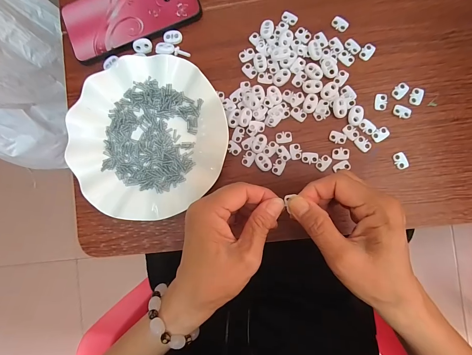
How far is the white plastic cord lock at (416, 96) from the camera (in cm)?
29.2
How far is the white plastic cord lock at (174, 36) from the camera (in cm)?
31.7
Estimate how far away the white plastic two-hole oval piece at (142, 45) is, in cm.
31.7
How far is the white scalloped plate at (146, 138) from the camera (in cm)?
30.5
